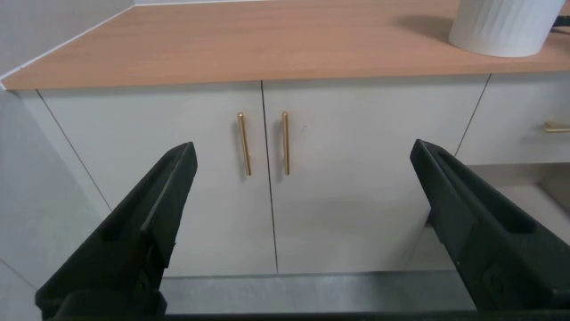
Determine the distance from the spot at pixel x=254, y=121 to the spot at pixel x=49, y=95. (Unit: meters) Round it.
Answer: Around 0.36 meters.
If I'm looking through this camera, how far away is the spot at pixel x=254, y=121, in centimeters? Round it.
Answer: Around 55 centimeters.
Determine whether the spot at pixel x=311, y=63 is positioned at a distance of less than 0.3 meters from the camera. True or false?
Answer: False.
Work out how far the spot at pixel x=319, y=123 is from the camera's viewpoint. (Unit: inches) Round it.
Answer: Around 22 inches.
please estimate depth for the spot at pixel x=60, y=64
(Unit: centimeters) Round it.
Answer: Around 53 centimeters.
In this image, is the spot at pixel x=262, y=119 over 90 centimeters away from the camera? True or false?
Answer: False.
